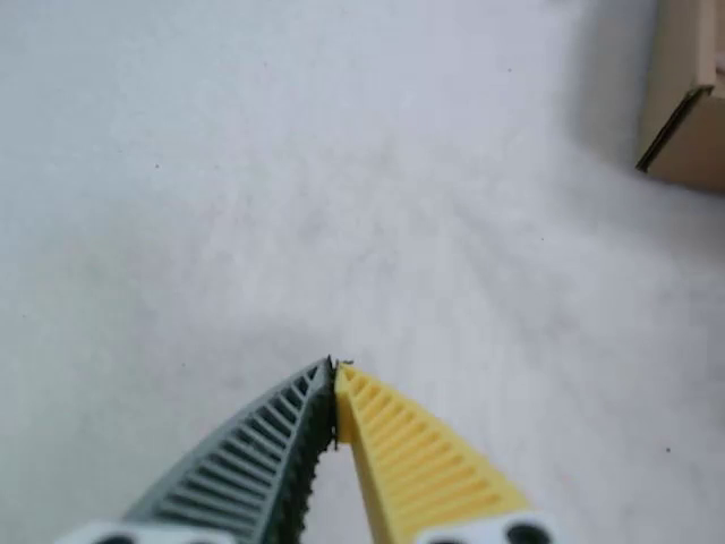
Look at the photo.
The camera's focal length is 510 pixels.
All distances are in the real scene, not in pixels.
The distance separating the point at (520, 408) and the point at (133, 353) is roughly 130 millimetres.
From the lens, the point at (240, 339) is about 175 millimetres away.
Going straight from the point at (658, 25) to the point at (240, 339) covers 202 millimetres.
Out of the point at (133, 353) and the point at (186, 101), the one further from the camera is the point at (186, 101).
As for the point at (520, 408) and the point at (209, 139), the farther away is the point at (209, 139).
